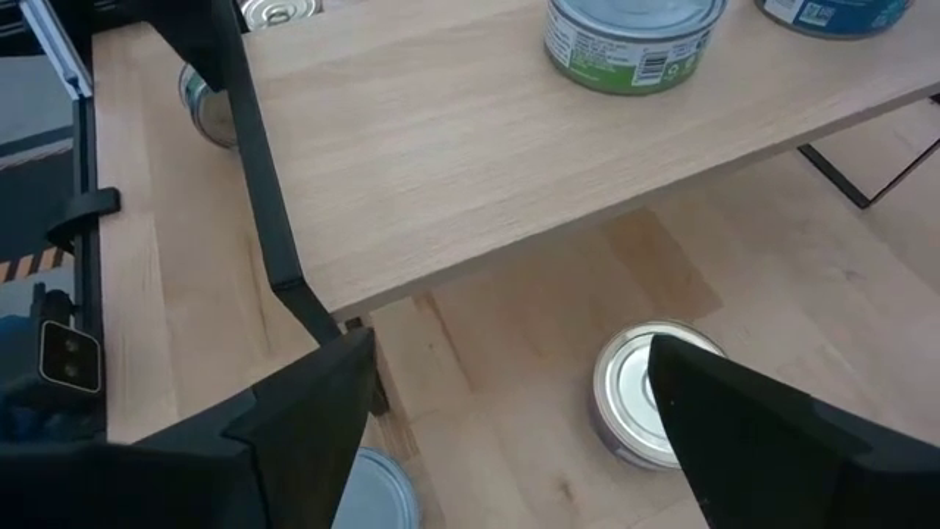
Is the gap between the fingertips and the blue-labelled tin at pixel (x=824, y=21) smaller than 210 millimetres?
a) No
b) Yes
a)
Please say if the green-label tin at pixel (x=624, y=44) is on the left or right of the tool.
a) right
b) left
a)
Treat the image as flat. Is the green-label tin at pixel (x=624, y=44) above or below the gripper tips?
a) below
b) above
b)
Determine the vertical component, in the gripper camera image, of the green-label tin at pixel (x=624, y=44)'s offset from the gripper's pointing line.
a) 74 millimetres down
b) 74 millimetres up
b)
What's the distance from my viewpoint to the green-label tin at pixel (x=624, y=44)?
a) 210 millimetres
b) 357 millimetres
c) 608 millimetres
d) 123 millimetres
a)
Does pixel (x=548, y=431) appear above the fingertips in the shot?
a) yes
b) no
b)
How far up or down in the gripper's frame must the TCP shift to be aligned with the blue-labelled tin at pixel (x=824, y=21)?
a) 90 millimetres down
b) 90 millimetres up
b)
